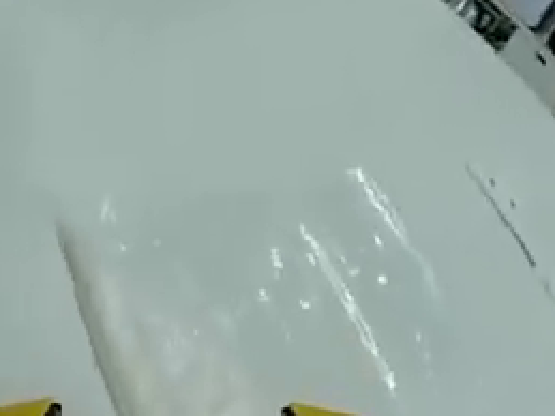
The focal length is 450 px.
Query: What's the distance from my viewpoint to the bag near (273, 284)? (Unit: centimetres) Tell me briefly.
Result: From the lens, the bag near (273, 284) is about 24.2 centimetres away.
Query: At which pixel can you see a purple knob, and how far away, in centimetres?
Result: I can't spot any purple knob.
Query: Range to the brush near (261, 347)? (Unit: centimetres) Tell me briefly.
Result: No brush in view, so I can't say.
